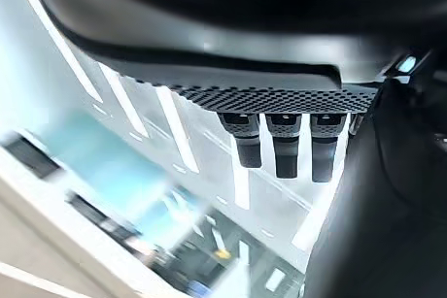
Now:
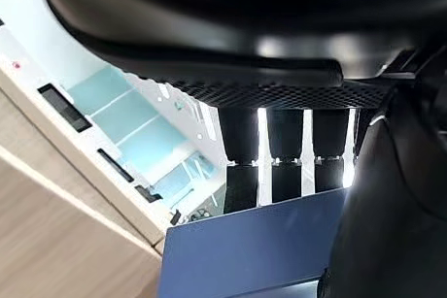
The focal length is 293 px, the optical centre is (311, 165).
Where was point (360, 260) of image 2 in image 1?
on the gripper
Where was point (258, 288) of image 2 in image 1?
out of view
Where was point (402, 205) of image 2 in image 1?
on the gripper
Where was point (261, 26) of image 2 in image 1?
on the gripper
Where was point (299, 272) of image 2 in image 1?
out of view
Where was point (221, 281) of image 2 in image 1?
out of view
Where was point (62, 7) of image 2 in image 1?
on the gripper
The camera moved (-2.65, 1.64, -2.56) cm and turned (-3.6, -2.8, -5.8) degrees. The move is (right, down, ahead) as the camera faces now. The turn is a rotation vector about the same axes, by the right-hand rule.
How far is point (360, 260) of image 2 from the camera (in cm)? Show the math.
In image 1: it moves with the camera, so can't triangulate
Depth by eye ≈ 7.2 cm
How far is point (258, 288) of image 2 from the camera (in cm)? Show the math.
In image 1: out of view, so can't triangulate
Depth by eye ≈ 10.4 cm
